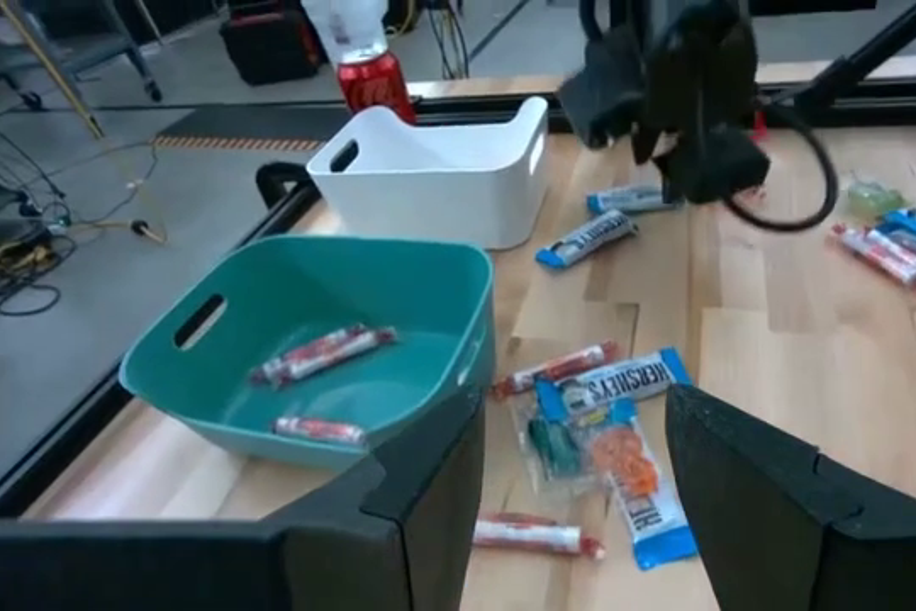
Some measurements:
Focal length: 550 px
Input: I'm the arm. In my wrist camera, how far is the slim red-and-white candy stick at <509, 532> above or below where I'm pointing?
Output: 146 mm down
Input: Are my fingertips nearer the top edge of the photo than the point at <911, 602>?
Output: yes
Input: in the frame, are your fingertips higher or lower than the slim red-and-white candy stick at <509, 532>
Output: higher
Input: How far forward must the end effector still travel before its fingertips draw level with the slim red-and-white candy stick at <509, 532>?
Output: 127 mm
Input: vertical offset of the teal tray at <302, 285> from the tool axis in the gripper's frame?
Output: 67 mm down
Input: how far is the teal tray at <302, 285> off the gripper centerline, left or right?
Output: 178 mm to the left
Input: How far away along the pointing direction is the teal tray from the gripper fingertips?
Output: 293 mm
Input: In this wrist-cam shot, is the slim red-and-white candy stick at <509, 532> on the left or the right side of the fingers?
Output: left
